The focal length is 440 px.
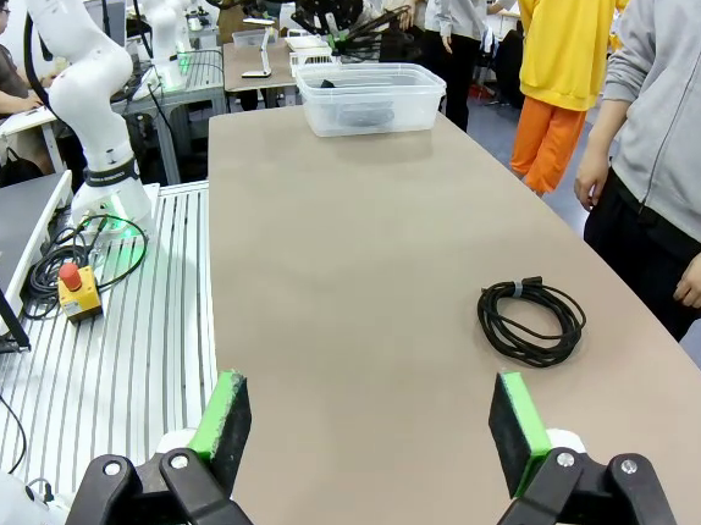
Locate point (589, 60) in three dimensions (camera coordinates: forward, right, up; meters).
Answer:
(1.479, 0.957, 0.818)

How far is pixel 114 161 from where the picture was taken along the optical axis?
2.799 feet

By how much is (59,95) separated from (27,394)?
0.555m

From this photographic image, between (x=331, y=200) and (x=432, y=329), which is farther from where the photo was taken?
(x=331, y=200)

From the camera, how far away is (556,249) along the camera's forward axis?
657 millimetres

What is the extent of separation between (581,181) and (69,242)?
1.212 m

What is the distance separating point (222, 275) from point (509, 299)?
15.58 inches

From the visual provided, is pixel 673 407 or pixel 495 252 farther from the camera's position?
pixel 495 252

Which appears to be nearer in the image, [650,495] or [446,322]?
[650,495]

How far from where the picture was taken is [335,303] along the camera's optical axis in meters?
0.565

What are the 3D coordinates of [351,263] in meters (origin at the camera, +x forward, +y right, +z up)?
(0.629, 0.001, -0.001)

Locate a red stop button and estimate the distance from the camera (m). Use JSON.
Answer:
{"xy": [72, 285], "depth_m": 0.682}

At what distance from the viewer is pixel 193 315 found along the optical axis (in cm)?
73.9

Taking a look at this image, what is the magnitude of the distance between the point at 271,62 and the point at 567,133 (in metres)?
1.459

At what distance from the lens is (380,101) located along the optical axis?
3.014ft

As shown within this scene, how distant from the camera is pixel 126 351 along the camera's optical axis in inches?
26.50

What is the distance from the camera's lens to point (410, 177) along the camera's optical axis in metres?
0.826

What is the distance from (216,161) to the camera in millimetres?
873
